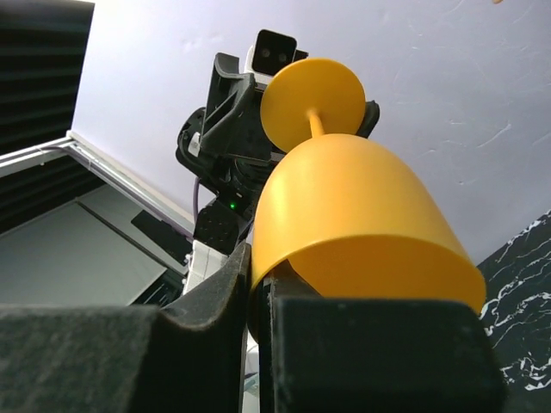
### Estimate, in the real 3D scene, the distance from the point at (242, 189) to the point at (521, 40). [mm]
Around 485mm

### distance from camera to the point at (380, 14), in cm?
Around 55cm

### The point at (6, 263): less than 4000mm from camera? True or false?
True

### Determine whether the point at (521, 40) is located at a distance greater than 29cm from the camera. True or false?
True

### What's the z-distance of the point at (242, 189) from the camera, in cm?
Around 39cm

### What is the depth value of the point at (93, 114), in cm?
Around 83cm

